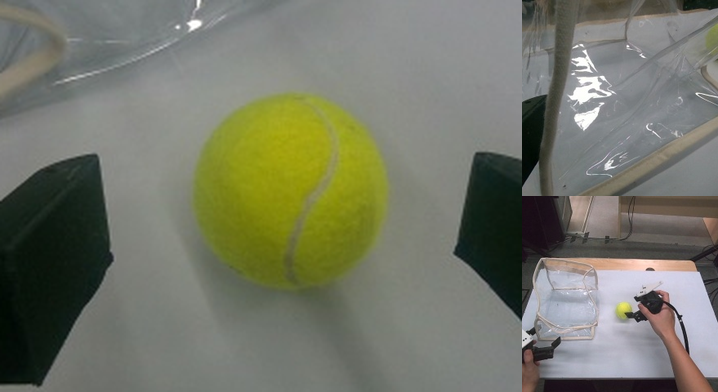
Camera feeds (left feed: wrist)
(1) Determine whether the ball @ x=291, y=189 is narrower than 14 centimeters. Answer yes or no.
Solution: Yes.
